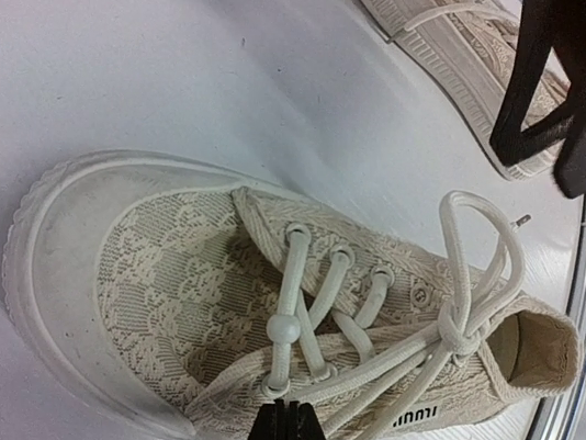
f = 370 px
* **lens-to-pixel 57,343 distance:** 7.8 cm
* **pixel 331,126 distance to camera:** 19.6 cm
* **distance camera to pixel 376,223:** 19.8 cm
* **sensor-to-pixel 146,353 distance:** 8.9 cm
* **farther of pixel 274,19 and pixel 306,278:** pixel 274,19
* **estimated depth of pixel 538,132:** 12.8 cm
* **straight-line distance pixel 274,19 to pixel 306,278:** 15.5 cm
